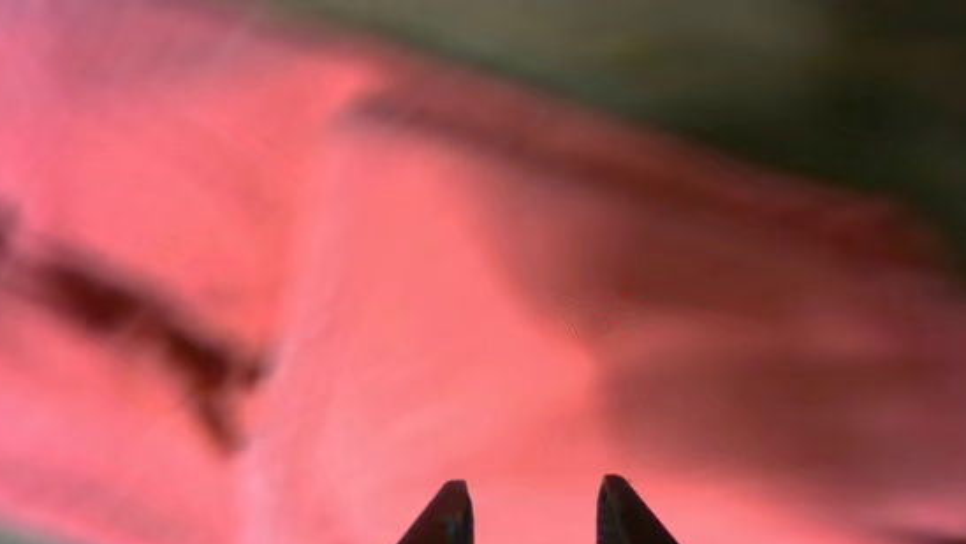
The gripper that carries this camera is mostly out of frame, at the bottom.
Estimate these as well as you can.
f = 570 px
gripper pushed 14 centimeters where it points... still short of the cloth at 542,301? No.
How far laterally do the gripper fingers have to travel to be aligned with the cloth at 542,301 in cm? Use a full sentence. With respect to the gripper tips, the lateral displacement of the cloth at 542,301 is 0.3 centimeters to the right.
